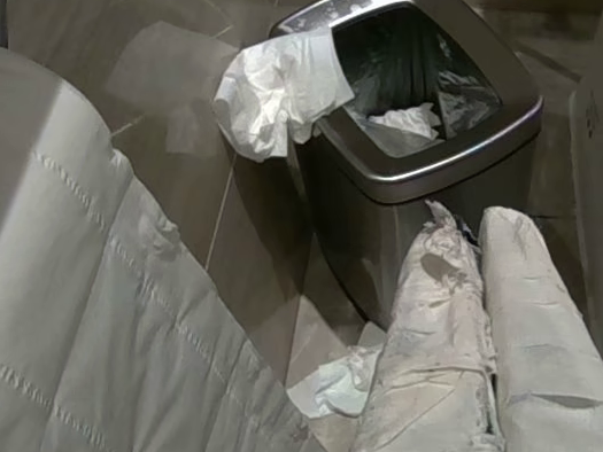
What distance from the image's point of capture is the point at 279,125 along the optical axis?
0.60 metres

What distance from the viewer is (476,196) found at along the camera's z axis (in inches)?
23.93

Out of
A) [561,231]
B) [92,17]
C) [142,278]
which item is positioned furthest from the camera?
[561,231]

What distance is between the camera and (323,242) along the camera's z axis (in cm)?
75.5

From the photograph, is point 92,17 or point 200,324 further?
point 92,17

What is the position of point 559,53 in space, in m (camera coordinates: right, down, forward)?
(0.365, -0.245, 1.036)

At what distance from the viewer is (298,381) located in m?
0.80

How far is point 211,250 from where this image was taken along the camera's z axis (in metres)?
0.58

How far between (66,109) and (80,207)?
0.084 feet

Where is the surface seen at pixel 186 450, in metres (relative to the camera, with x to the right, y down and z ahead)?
(-0.042, 0.083, 0.277)

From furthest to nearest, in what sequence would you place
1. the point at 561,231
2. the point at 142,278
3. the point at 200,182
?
the point at 561,231 > the point at 200,182 > the point at 142,278

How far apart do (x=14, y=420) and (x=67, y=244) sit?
4.6 centimetres

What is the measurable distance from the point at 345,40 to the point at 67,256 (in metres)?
0.53

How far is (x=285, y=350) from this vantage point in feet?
2.63

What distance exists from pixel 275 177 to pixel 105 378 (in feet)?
1.74

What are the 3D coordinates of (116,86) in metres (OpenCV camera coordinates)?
(-0.097, -0.074, 0.423)

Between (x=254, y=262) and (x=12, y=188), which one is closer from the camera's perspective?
(x=12, y=188)

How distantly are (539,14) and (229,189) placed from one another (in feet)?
2.22

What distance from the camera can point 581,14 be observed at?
1058 millimetres

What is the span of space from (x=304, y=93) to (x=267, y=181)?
0.449ft

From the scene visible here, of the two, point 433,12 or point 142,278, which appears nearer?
point 142,278

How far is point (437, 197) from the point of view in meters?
0.59

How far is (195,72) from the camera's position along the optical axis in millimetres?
537
